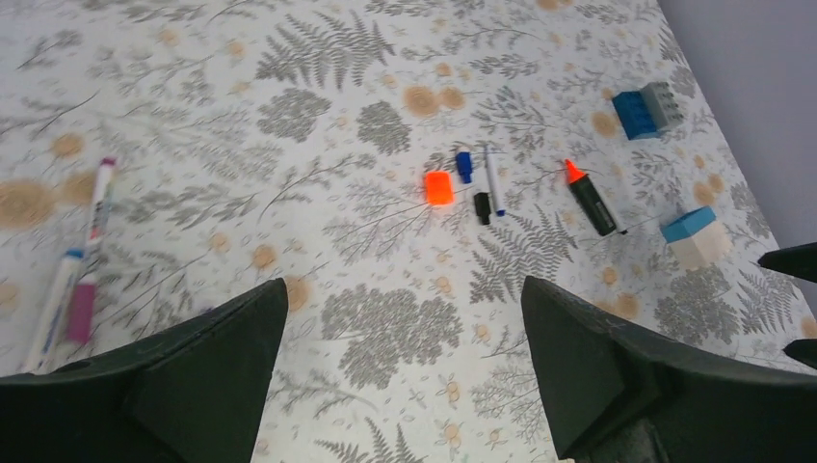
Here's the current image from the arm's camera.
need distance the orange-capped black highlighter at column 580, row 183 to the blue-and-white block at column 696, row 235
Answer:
162 mm
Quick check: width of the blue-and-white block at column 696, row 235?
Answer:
71 mm
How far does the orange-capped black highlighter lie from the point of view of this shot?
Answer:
482 mm
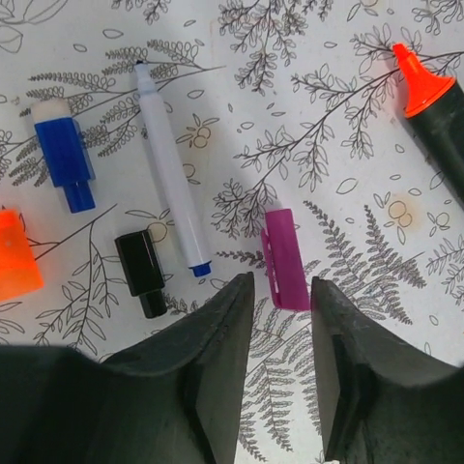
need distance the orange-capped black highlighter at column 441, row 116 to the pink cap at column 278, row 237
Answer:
85 mm
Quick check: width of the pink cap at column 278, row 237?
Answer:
14 mm
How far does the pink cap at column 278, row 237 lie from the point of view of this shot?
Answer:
168 mm
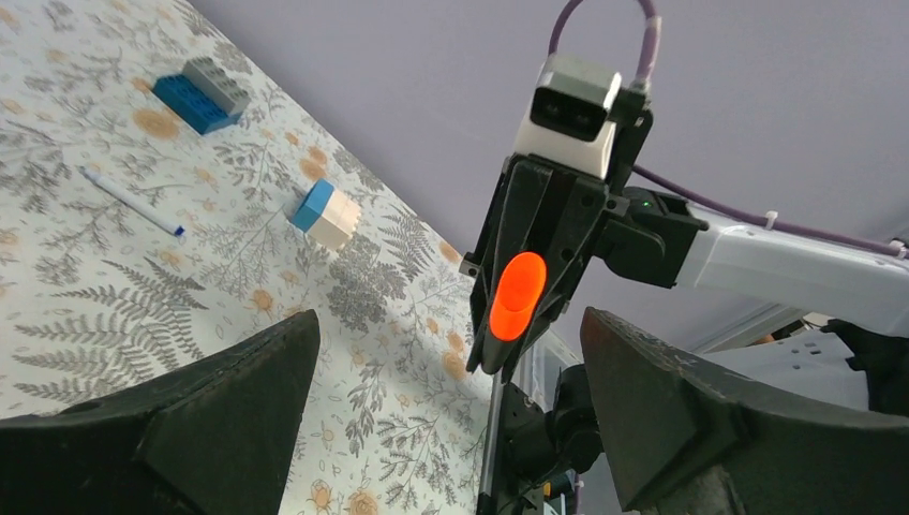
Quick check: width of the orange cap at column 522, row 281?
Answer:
16 mm
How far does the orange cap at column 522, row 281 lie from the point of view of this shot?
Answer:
176 mm
